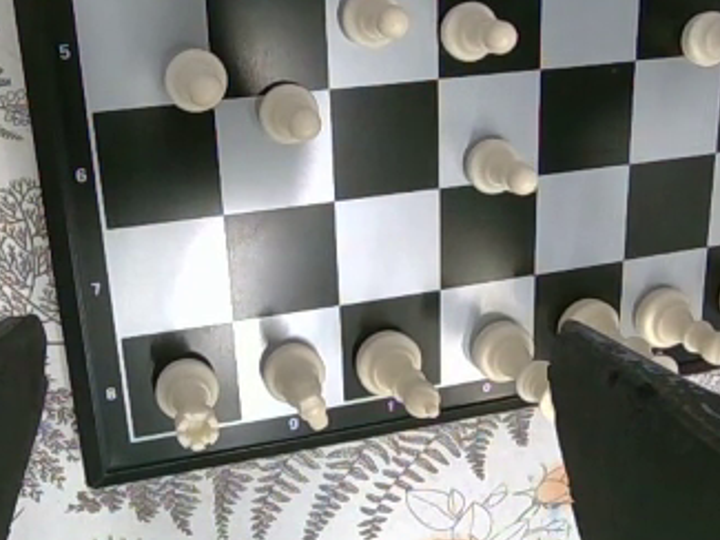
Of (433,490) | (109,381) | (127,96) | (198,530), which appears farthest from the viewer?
(433,490)

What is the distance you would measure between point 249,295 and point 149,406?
4.3 centimetres

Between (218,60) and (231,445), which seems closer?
(218,60)

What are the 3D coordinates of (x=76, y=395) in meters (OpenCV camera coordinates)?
(-0.080, 0.035, 0.240)

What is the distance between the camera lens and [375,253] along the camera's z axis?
0.830ft

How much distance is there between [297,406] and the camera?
0.778ft

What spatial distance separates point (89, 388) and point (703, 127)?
202 millimetres

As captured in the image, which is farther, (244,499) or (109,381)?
(244,499)

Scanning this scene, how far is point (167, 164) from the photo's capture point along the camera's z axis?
22.5cm

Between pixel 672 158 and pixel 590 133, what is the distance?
0.031 m

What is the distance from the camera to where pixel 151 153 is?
223 millimetres

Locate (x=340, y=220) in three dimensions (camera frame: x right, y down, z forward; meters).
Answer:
(-0.006, -0.014, 0.246)

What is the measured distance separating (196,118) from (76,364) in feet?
0.250

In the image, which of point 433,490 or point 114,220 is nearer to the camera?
point 114,220

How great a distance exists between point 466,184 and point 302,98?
0.059 metres

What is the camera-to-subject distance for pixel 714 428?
0.098 m

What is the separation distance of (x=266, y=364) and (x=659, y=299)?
0.129 metres

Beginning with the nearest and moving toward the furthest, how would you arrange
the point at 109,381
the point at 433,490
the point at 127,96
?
the point at 127,96 → the point at 109,381 → the point at 433,490

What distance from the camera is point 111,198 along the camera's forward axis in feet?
0.733

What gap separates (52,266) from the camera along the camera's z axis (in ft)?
0.789

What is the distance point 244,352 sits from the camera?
0.820ft

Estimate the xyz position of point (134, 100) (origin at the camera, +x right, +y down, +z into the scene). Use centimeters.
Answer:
(-5.8, -4.4, 21.7)

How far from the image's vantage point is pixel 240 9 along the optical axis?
8.58 inches
